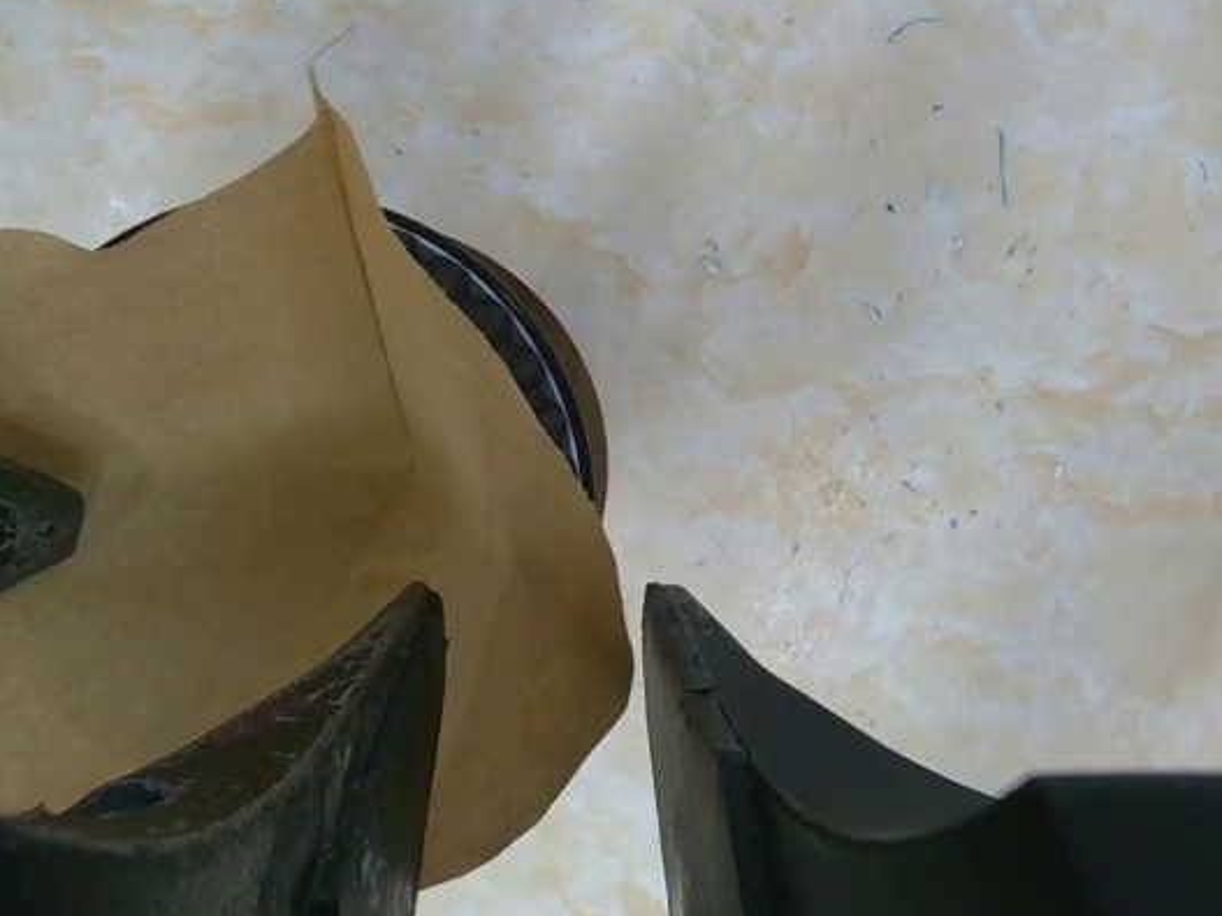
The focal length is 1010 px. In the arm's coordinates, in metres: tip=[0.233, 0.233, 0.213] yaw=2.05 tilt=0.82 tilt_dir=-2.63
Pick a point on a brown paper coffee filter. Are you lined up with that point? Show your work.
Brown paper coffee filter: at (235, 372)
Spot straight below the gripper: (546, 599)
Offset right in the picture ≈ -0.043 m
Offset up in the picture ≈ 0.034 m
Picture right, in the arm's axes = (cos(yaw), sin(yaw)) = (cos(2.05), sin(2.05)) = (-0.461, 0.887)
Picture up, in the arm's axes = (-sin(yaw), cos(yaw)) = (-0.887, -0.461)
Move = offset right × picture right + offset up × picture up = -0.043 × (-0.461, 0.887) + 0.034 × (-0.887, -0.461) = (-0.010, -0.054) m
Target = tip + move = (0.233, 0.233) + (-0.010, -0.054) = (0.223, 0.179) m
Distance to move = √((-0.010)² + (-0.054)²) = 0.055 m
Lined up (within 0.02 m)? 0.055 ≥ 0.02, so no
